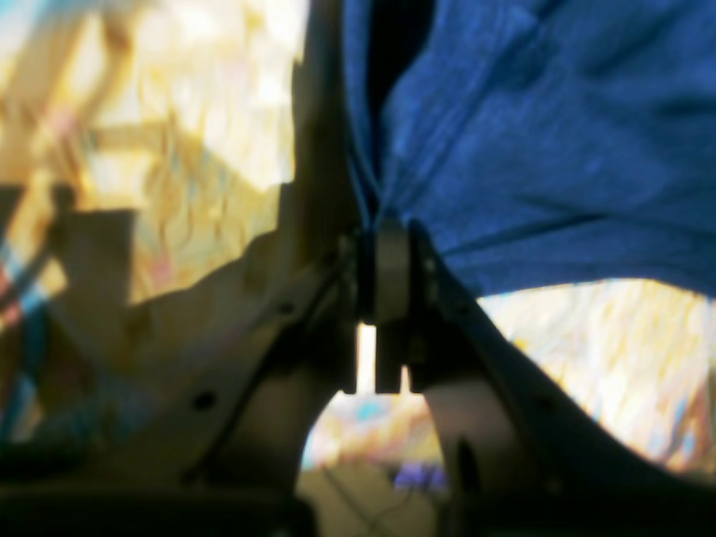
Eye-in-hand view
Measured from the camera, the farther of the spot at (494,370) and the spot at (458,255) is the spot at (458,255).
The straight-line distance between the spot at (308,214) and the spot at (126,218) is 50 mm.
The distance from the camera to the spot at (308,214) is 131 mm.
In camera coordinates, the spot at (544,415) has a depth of 58 mm.
The z-distance from the camera to the spot at (208,391) is 66 mm.
Relative to the camera, the spot at (321,65) sits at a depth of 124 mm.
